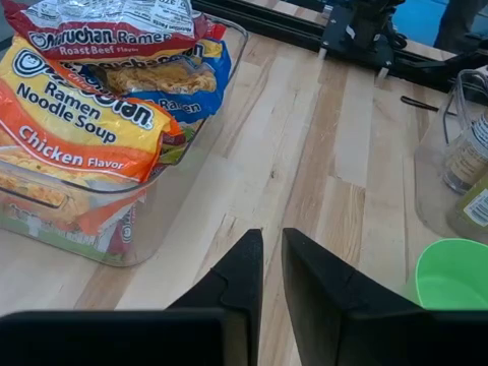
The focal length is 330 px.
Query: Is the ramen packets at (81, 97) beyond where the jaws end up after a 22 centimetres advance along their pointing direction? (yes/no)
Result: No.
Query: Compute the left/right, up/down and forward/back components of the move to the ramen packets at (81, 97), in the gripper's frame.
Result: Left 12.0 centimetres / up 3.7 centimetres / forward 12.7 centimetres.
